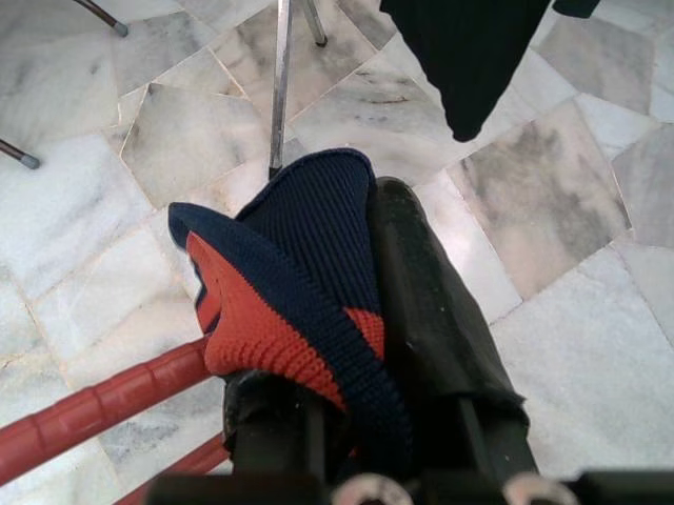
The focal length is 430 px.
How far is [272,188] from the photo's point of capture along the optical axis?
3.25 inches

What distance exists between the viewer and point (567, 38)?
42.36 inches

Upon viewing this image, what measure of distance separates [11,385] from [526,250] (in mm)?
988

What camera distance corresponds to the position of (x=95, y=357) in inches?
29.82

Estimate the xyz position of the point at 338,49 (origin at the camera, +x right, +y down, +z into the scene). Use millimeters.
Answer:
(2, -484, 1044)

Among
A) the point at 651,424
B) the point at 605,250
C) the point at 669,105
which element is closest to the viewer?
the point at 651,424

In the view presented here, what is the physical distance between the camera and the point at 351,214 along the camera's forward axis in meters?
0.07

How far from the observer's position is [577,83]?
40.16 inches

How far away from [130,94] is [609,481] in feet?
3.67

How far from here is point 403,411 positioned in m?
0.07

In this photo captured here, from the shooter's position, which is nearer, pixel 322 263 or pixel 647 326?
pixel 322 263

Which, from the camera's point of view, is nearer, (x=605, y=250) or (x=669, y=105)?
(x=605, y=250)

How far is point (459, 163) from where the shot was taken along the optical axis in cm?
92.3

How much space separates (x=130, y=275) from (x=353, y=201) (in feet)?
2.77

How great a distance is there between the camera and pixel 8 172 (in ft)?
2.96

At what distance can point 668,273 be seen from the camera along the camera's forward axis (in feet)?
2.76

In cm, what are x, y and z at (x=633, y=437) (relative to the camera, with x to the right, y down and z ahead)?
(50.8, 32.8, 72.7)

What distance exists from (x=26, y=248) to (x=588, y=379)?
3.582ft

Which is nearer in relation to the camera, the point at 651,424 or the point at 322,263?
the point at 322,263

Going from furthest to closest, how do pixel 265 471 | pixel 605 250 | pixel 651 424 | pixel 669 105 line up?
pixel 669 105 → pixel 605 250 → pixel 651 424 → pixel 265 471

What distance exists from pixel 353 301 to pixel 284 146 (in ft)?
2.96

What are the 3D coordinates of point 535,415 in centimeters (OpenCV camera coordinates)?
(34.4, 29.4, 73.6)

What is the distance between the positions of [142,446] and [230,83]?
2.541 ft
